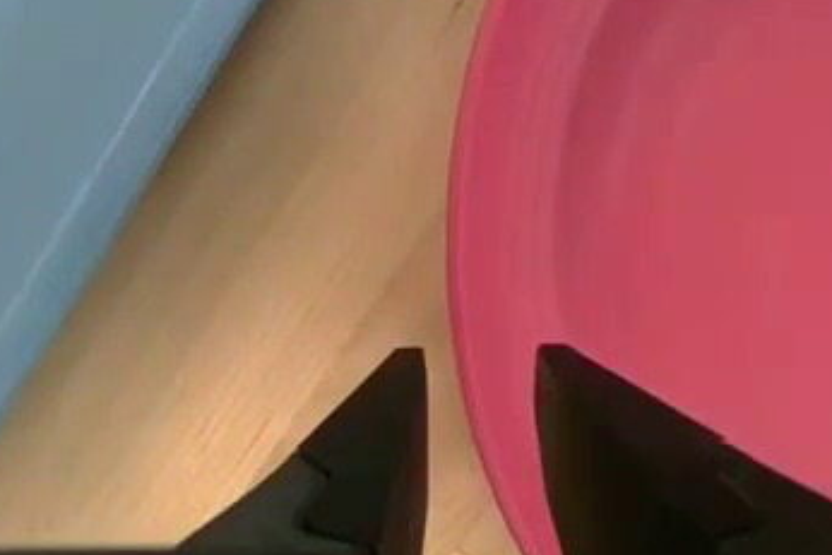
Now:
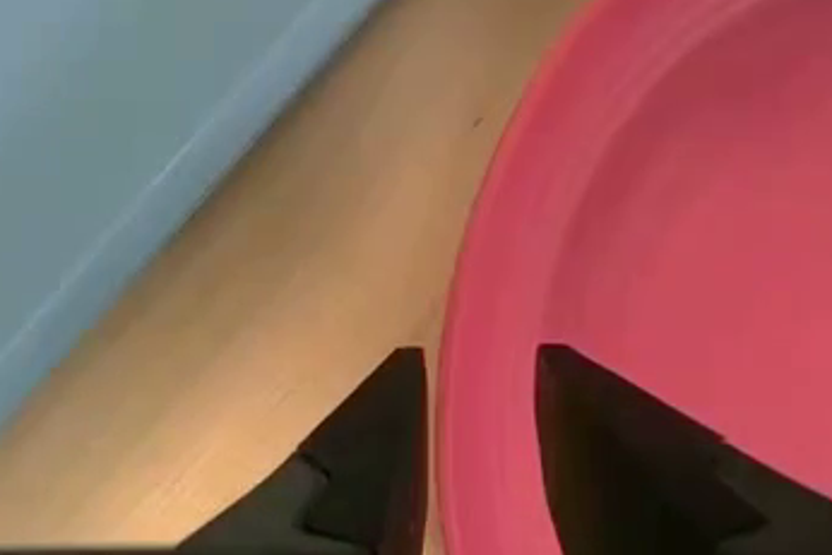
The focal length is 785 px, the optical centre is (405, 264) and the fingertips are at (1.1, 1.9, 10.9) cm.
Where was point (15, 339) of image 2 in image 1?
[13, 304]
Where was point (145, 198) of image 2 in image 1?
[116, 141]
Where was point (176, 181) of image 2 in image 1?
[144, 120]
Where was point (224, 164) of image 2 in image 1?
[191, 92]
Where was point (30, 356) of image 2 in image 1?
[32, 319]
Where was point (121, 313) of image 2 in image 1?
[117, 264]
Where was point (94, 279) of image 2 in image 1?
[80, 232]
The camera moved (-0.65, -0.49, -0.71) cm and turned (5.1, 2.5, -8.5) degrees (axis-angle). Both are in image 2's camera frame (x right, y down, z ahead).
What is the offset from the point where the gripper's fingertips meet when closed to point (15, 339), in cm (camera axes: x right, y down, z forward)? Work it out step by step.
Match in image 1: (13, 304)
Lens distortion: small
Corrected for the turn = (13, 304) rotated by (-5.1, -2.5, 8.5) degrees = (-40, 313)
Disparity in x = -40 - 15 = -55 px
Pixels from centre = -40 - 405 = -445 px
Depth = (focal length * move right - pixels from centre * move ahead) / disparity = (785 * (-0.65) - (-445) * (-0.71)) / (-55) = (-510.25 - 315.95) / (-55) = -826.2 / (-55) = 15.0 cm
Right of the camera = (x - centre x) * depth / focal length = (15 - 405) * 15.0 / 785 = -7.5 cm
Down from the camera = (y - centre y) * depth / focal length = (339 - 264) * 15.0 / 785 = 1.4 cm
From the fingertips = (right, down, depth) - fingertips = (-7.5, 1.4, 15.0) - (1.1, 1.9, 10.9) = (-8.6, -0.5, 4.1) cm
Between the fingers? no
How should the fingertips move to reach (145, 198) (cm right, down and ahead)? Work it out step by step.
Match in image 1: (116, 141)
Lens distortion: small
Corrected for the turn = (116, 141) rotated by (-5.1, -2.5, 8.5) degrees = (97, 166)
Disparity in x = 97 - 145 = -48 px
Pixels from centre = 97 - 405 = -308 px
Depth = (focal length * move right - pixels from centre * move ahead) / disparity = (785 * (-0.65) - (-308) * (-0.71)) / (-48) = (-510.25 - 218.68) / (-48) = -728.93 / (-48) = 15.2 cm
Right of the camera = (x - centre x) * depth / focal length = (145 - 405) * 15.2 / 785 = -5.0 cm
Down from the camera = (y - centre y) * depth / focal length = (198 - 264) * 15.2 / 785 = -1.3 cm
From the fingertips = (right, down, depth) - fingertips = (-5.0, -1.3, 15.2) - (1.1, 1.9, 10.9) = (-6.1, -3.2, 4.3) cm
Between the fingers? no
